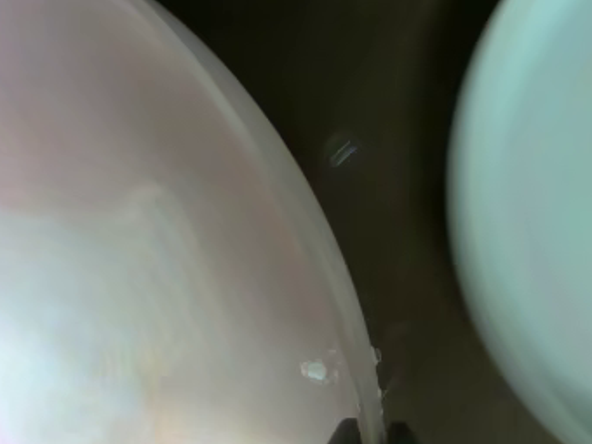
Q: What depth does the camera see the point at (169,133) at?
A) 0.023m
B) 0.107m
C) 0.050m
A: B
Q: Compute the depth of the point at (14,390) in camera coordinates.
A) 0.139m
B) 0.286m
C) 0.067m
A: A
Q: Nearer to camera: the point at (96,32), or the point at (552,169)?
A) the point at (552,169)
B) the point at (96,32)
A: B
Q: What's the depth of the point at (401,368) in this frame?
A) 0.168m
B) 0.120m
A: A
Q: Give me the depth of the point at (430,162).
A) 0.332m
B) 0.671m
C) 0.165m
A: C
